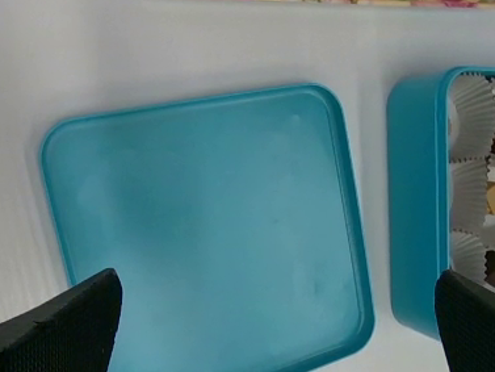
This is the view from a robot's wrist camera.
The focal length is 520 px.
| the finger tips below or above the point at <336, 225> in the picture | below |
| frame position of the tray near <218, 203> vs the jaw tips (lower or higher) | higher |
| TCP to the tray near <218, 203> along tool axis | 131 mm |
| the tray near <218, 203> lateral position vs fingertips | left by 39 mm |
